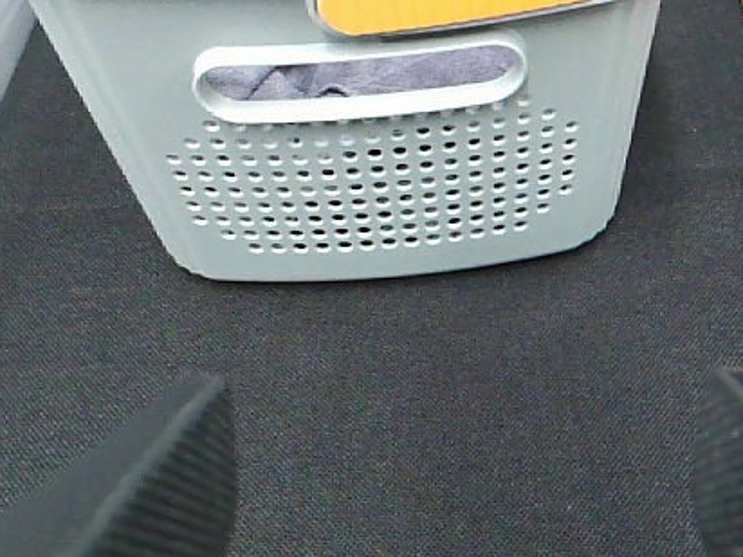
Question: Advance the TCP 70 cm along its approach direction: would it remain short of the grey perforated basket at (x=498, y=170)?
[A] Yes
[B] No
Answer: [B] No

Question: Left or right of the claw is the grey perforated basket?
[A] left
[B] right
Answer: [B] right

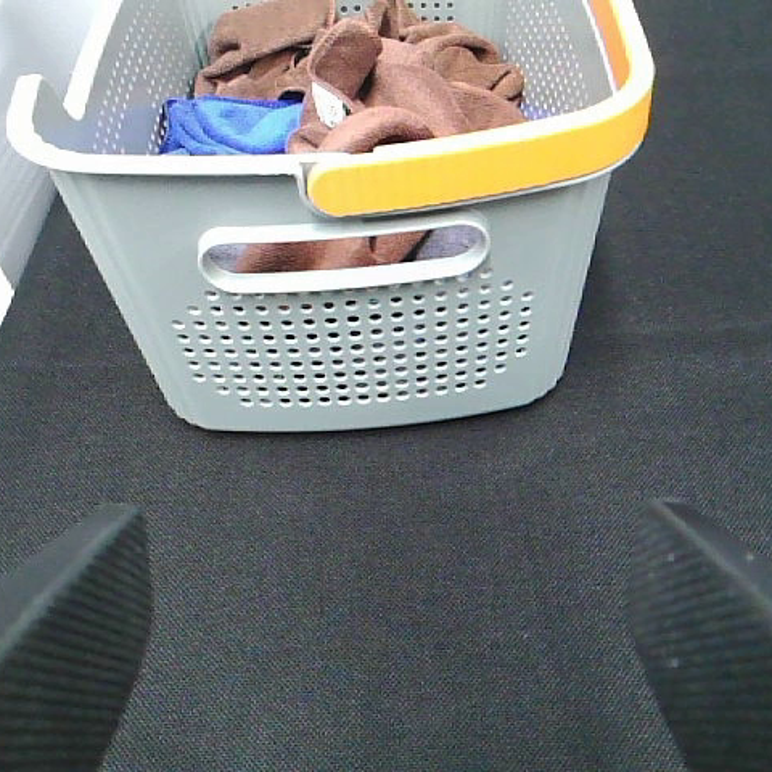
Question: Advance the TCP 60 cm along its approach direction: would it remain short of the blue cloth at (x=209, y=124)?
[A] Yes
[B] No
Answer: [B] No

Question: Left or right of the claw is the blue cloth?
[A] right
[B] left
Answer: [B] left

